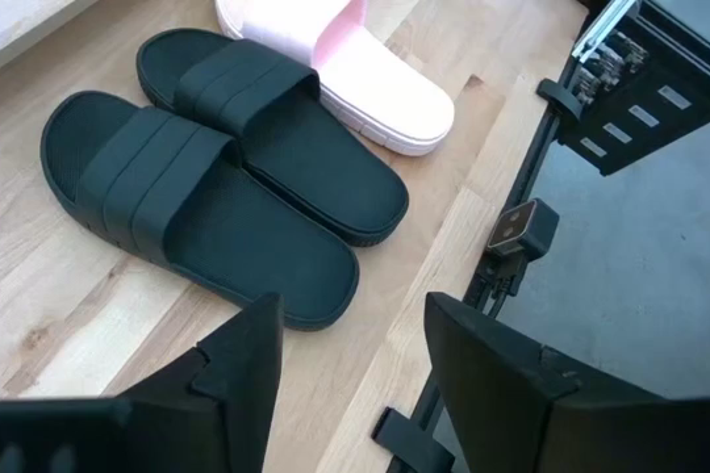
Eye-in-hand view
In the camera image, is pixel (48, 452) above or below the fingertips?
below

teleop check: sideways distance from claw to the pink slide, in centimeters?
right 4.3 centimetres

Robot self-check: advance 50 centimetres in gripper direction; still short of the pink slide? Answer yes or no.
no

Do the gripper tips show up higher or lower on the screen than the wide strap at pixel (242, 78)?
lower

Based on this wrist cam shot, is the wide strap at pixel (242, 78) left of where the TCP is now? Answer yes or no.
yes

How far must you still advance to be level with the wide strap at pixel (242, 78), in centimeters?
22.3 centimetres

